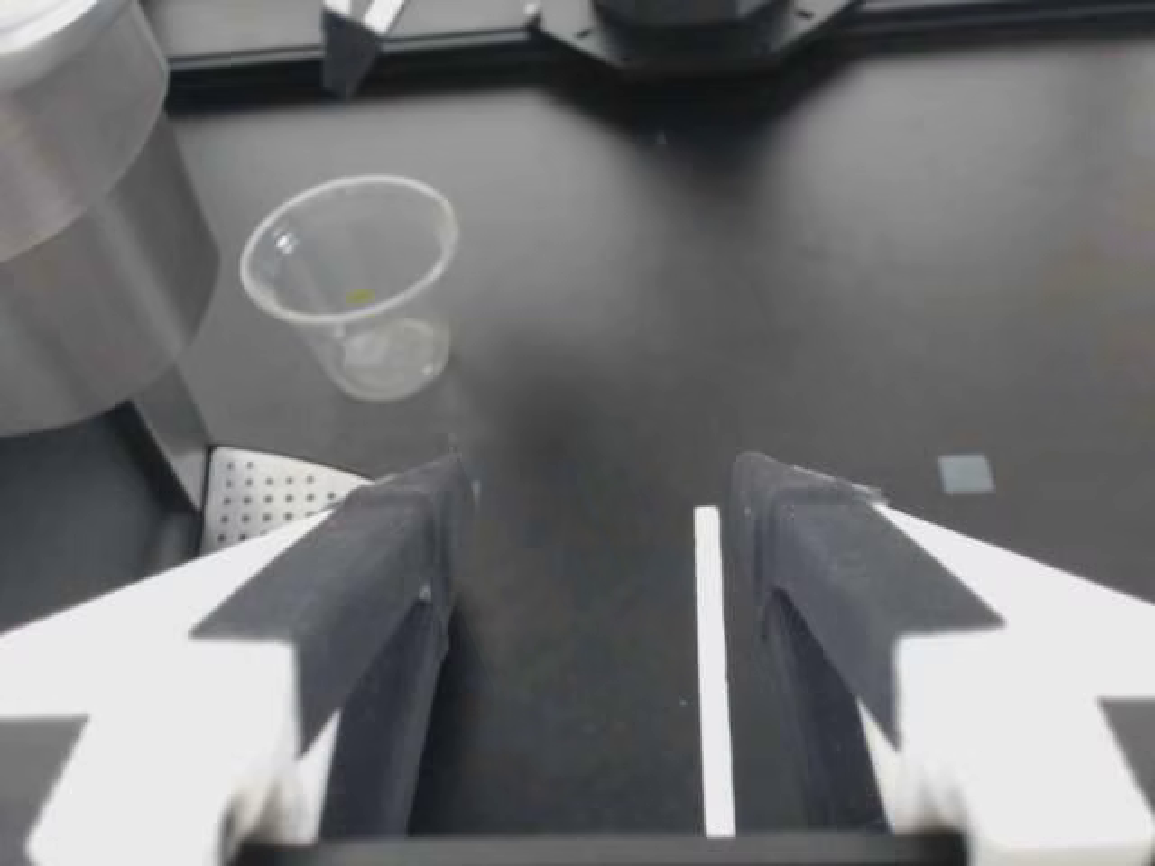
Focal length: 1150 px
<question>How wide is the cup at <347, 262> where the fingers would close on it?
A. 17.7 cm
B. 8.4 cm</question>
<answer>B</answer>
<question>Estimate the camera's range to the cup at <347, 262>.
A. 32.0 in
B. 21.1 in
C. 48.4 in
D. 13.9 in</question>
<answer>B</answer>
